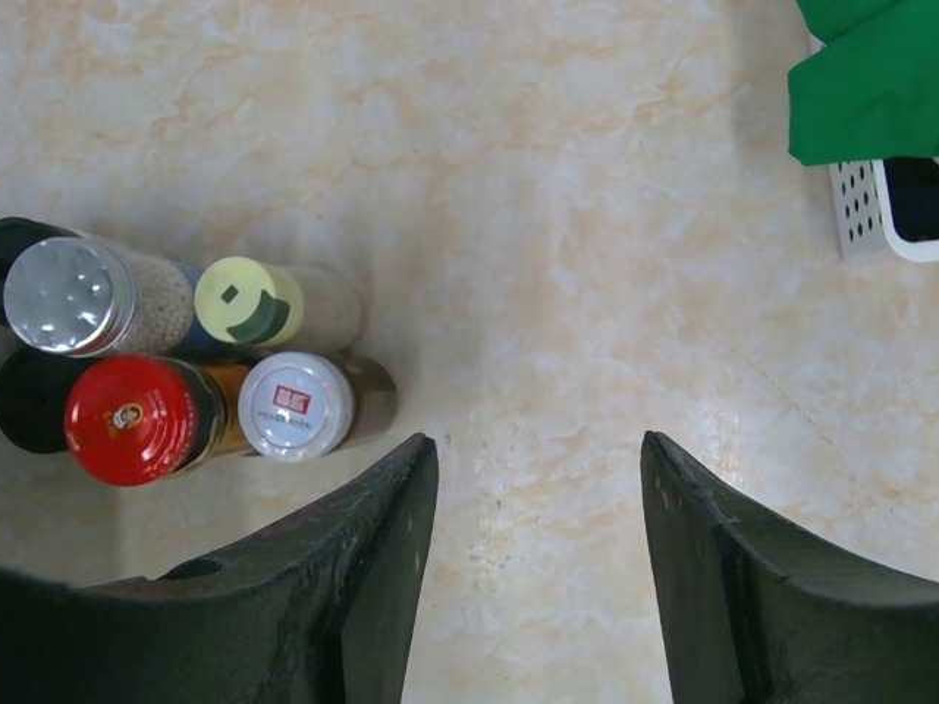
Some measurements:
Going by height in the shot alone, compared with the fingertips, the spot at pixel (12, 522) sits lower.
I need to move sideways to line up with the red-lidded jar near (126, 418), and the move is 207 millimeters left.
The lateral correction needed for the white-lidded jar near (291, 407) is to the left.
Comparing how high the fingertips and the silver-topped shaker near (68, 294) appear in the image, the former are lower.
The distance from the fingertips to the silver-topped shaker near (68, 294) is 279 millimeters.
